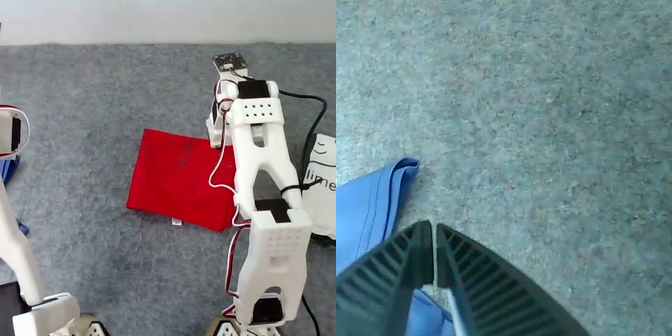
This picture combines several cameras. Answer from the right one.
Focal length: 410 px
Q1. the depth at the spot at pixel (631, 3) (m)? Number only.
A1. 0.340

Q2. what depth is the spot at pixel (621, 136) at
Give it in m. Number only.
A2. 0.323

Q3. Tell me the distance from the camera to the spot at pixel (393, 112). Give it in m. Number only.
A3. 0.335

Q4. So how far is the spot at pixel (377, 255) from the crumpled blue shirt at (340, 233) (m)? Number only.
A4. 0.221

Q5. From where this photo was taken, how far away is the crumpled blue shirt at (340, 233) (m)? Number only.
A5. 0.310

